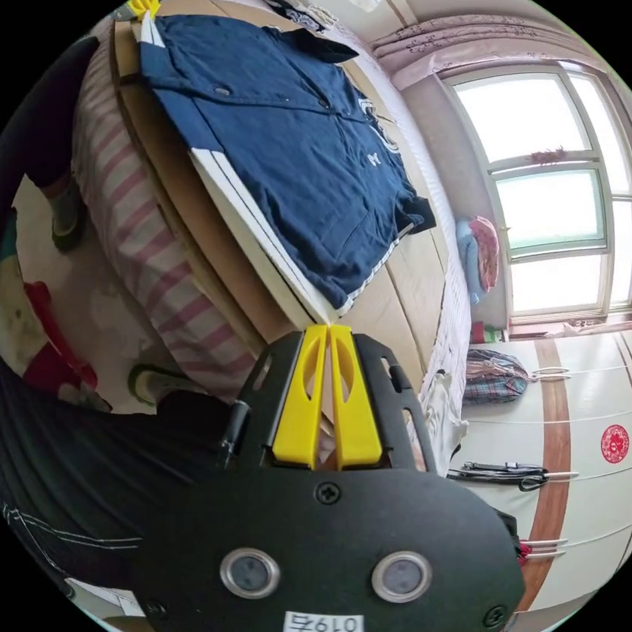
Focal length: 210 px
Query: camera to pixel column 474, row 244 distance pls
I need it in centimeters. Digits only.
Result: 156.2
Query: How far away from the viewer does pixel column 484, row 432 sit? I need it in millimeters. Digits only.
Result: 1445
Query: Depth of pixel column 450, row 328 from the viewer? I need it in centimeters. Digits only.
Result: 99.5
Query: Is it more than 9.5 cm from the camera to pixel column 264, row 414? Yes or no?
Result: no
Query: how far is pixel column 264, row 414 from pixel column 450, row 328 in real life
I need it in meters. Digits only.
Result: 1.179
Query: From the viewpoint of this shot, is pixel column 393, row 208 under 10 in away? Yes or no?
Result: no
